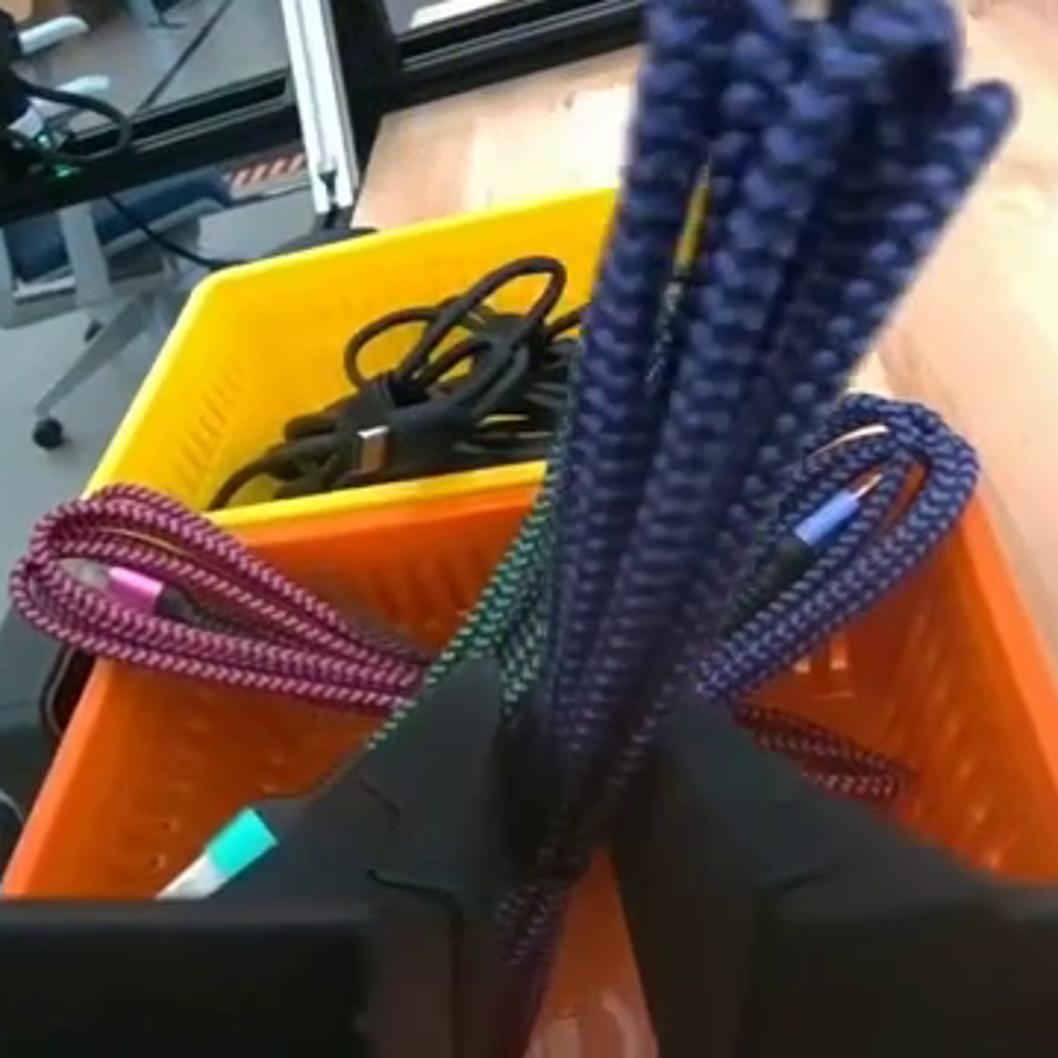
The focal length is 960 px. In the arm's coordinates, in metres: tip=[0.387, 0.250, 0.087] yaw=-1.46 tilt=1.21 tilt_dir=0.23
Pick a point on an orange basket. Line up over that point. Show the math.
Orange basket: pixel (927, 680)
Going straight down, the gripper lands at: (685, 1018)
Error right in the picture: about 0.052 m
Error up in the picture: about 0.032 m
Picture right, in the arm's axes = (cos(yaw), sin(yaw)) = (cos(-1.46), sin(-1.46)) = (0.111, -0.994)
Picture up, in the arm's axes = (-sin(yaw), cos(yaw)) = (0.994, 0.111)
Move = error right * picture right + error up * picture up = 0.052 * (0.111, -0.994) + 0.032 * (0.994, 0.111) = (0.038, -0.048) m
Goal = tip + move = (0.387, 0.250) + (0.038, -0.048) = (0.425, 0.202) m
Distance to move = sqrt(0.038^2 + (-0.048)^2) = 0.061 m
Lined up to begin with (within 0.02 m)? 0.061 >= 0.02, so no
